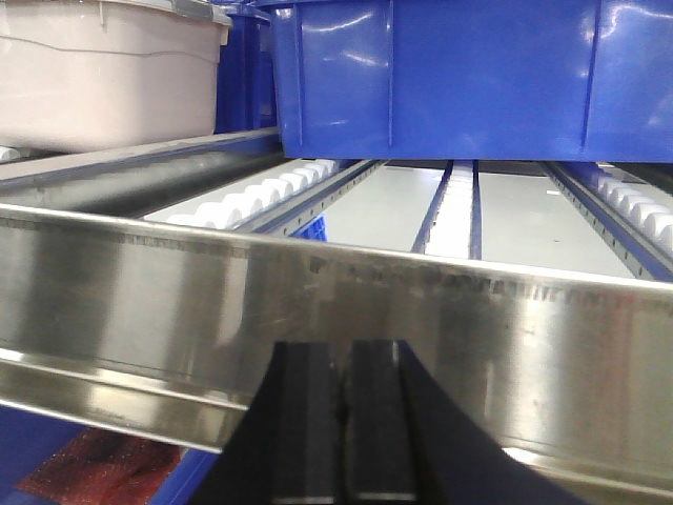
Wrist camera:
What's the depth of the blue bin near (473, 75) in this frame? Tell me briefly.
About 20.4 inches from the camera.

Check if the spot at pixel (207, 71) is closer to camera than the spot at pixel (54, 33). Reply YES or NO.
NO

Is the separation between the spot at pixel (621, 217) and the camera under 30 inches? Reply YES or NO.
YES

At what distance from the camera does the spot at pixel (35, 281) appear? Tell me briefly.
Around 8.7 inches.

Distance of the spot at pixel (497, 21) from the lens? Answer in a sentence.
I'd say 19.6 inches.

